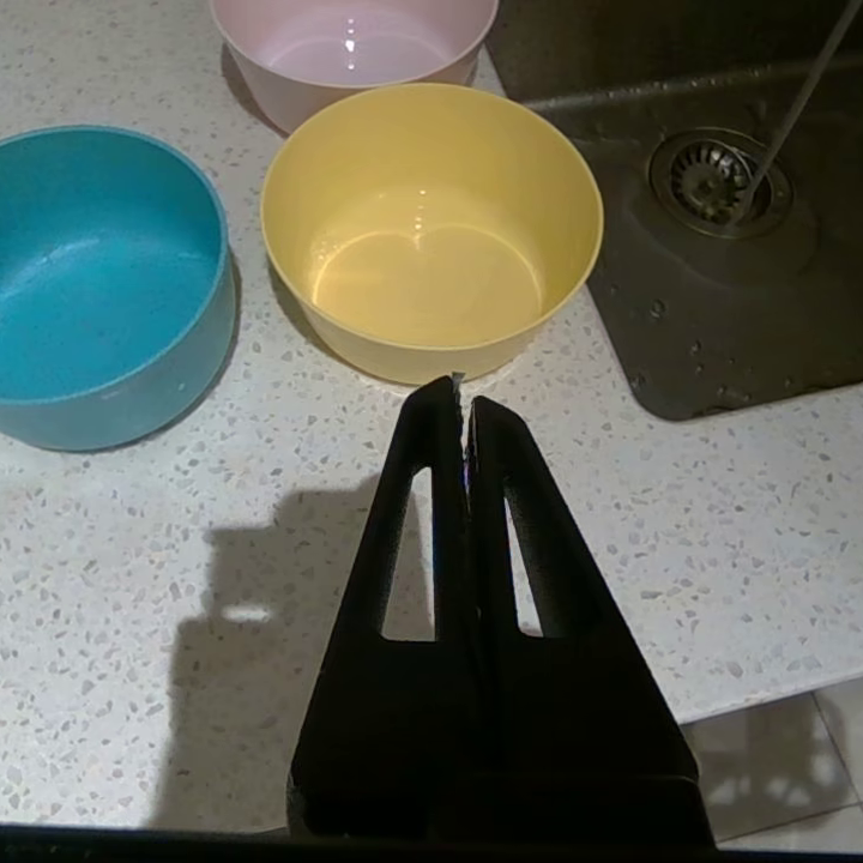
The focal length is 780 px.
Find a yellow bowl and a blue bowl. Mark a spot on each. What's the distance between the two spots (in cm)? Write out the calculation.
Yellow bowl: at (429, 195), depth ≈ 33.6 cm
Blue bowl: at (56, 285), depth ≈ 31.3 cm
Difference across the image ≈ 15.7 cm
Depth difference = 33.6 − 31.3 = 2.3 cm
Straight-line distance = √(difference across the image² + depth difference²) = √(15.7² + 2.3²) = 15.9 cm
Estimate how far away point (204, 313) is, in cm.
25.5
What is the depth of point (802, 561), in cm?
27.6
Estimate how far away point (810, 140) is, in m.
0.366
